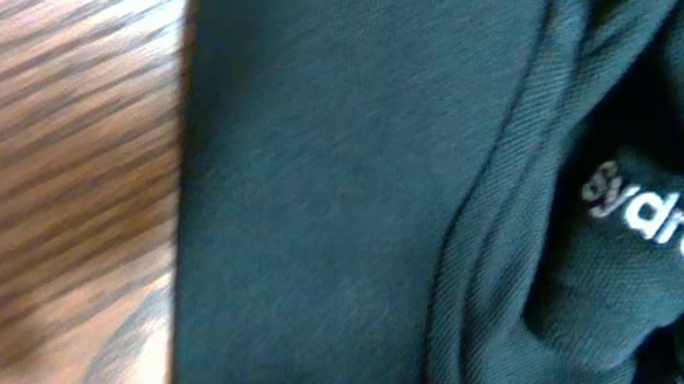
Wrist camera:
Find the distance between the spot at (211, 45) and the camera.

10.5 centimetres or so.

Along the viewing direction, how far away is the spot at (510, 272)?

11.3 centimetres.

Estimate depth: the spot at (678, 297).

It's roughly 10.3 centimetres from the lens.

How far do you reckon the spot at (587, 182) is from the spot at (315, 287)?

6.2 centimetres or so.

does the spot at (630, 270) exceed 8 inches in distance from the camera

no

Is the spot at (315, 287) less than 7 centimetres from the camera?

no

